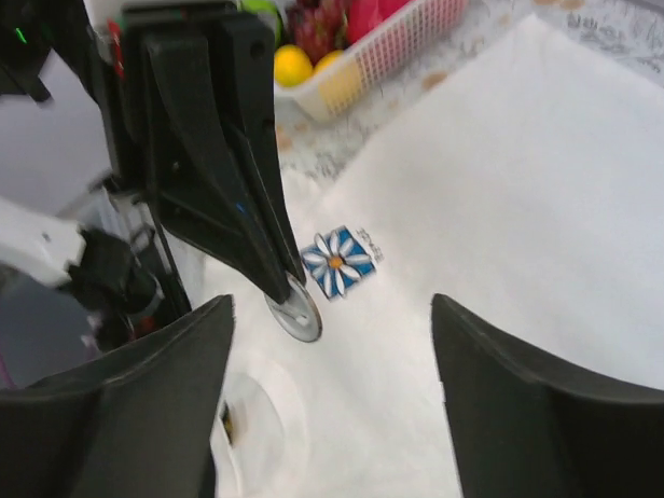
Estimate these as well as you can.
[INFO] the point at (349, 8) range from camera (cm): 60.8
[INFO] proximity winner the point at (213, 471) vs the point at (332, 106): point at (213, 471)
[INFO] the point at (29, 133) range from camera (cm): 67.3
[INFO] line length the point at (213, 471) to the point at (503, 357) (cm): 45.8
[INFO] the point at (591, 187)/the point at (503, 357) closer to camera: point at (503, 357)
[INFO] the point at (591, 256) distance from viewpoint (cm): 41.9
